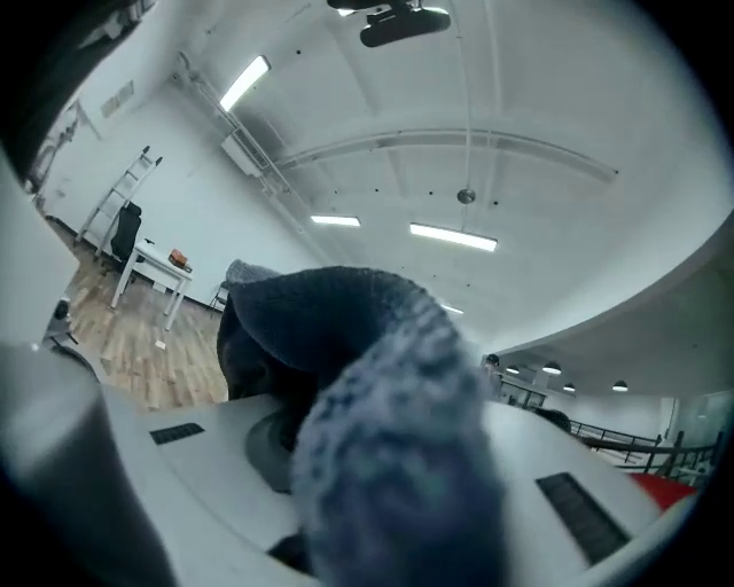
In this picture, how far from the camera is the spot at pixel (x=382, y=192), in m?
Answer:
3.15
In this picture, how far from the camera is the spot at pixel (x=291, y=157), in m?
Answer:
2.66
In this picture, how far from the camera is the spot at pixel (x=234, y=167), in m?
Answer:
2.73
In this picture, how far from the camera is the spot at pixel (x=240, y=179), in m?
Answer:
2.94
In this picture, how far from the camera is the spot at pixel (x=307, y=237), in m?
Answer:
4.58
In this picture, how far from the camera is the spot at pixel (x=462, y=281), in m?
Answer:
4.65
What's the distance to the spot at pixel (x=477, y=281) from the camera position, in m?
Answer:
4.28
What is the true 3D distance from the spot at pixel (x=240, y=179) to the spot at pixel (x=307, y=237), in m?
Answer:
2.24
